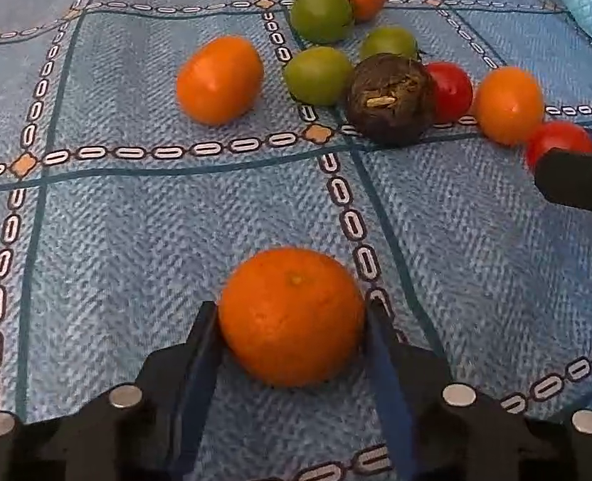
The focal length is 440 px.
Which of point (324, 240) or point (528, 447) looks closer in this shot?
point (528, 447)

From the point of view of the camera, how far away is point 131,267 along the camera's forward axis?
0.138m

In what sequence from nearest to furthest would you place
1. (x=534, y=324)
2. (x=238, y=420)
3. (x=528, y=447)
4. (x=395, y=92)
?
(x=528, y=447) → (x=238, y=420) → (x=534, y=324) → (x=395, y=92)

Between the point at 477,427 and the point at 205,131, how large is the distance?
15.3 centimetres

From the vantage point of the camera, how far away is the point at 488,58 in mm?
236

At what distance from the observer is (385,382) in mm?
95

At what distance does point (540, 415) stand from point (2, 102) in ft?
0.870

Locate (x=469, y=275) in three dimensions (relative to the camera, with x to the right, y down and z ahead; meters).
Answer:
(0.062, 0.013, 0.148)

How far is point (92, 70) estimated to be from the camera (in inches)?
7.61

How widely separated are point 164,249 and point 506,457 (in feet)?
0.393

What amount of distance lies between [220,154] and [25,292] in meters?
0.093

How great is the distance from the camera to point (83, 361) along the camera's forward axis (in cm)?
11.7

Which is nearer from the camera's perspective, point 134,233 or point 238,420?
point 238,420

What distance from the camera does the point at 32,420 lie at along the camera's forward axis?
0.104m

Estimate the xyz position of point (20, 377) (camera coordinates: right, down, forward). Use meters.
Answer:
(-0.084, 0.044, 0.110)

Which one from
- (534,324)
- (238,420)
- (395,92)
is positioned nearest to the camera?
(238,420)

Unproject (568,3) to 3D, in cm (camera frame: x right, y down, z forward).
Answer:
(21.2, -17.6, 25.0)

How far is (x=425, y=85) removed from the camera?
0.552ft

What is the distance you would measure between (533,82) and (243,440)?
0.627 ft

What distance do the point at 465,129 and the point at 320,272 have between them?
0.127m

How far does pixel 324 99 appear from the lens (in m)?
0.186

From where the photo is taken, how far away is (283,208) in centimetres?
16.0

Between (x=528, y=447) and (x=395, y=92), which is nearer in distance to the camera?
(x=528, y=447)
